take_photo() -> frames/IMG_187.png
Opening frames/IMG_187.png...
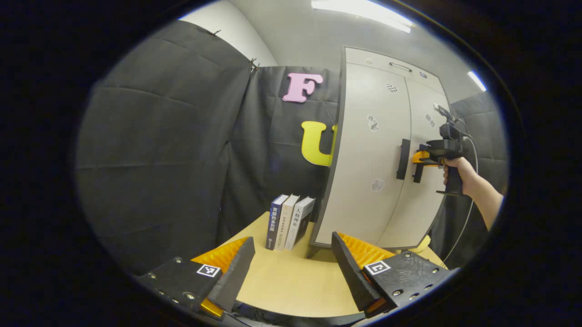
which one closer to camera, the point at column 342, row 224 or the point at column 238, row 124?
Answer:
the point at column 342, row 224
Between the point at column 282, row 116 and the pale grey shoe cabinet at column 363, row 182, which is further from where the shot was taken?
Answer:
the point at column 282, row 116
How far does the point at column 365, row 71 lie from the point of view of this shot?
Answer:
~39.5 cm
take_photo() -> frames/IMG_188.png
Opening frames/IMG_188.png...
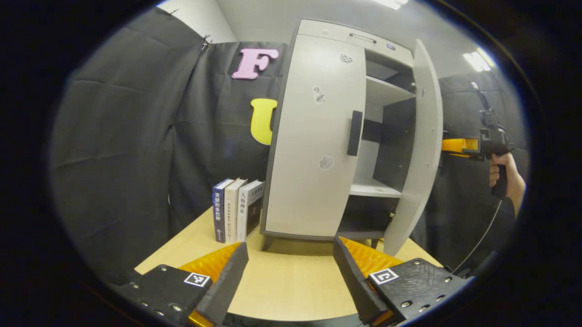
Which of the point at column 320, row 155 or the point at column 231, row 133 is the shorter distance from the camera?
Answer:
the point at column 320, row 155
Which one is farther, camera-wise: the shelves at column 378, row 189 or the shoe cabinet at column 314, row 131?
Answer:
the shelves
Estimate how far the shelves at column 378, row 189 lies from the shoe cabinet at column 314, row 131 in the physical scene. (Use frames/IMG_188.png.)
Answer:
~37.4 cm
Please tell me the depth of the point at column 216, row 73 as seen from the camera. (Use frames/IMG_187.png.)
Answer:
~67.8 cm
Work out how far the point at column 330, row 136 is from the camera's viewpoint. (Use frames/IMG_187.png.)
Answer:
~93.1 cm
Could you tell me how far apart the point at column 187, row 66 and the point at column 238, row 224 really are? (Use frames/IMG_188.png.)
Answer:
~116.3 cm
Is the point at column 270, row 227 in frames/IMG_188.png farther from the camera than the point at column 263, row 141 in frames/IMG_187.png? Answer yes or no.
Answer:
no
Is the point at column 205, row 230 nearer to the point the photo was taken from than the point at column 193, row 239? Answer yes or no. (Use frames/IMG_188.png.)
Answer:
no
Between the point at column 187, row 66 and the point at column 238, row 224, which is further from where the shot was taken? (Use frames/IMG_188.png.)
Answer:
the point at column 187, row 66
